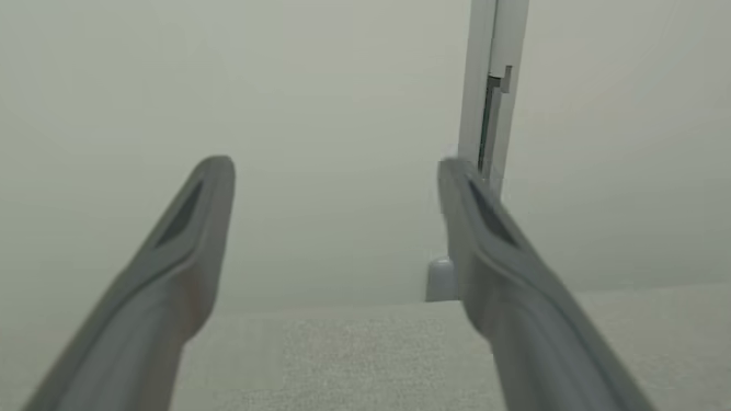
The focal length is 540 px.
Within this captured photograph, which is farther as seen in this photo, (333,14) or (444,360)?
(333,14)

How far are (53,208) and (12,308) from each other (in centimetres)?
15.6

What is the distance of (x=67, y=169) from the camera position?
0.614m

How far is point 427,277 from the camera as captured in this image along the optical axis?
74.8 cm

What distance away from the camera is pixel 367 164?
2.182 feet

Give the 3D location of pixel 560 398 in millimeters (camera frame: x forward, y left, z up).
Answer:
(64, -22, -22)

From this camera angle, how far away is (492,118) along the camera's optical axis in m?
0.673

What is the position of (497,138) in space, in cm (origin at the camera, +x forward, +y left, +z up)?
(67.9, -16.8, 8.5)

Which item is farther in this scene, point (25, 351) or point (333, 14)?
point (333, 14)

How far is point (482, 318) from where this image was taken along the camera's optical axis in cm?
8.4

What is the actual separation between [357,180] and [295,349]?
316 millimetres

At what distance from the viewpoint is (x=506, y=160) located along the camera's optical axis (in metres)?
0.692

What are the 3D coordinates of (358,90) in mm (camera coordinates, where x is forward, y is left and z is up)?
(622, 7, 135)

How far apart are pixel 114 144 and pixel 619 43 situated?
61.8cm

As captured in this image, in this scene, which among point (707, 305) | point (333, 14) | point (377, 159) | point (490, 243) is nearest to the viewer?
point (490, 243)

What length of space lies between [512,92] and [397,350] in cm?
39.0

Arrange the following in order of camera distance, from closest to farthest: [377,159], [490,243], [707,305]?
1. [490,243]
2. [707,305]
3. [377,159]

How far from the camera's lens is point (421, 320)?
1.398 ft

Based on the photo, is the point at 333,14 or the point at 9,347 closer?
the point at 9,347

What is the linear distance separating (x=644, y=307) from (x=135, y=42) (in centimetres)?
55.6

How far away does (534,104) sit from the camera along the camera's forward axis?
0.663 metres

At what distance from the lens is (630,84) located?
669mm

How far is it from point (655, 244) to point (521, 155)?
0.260 m
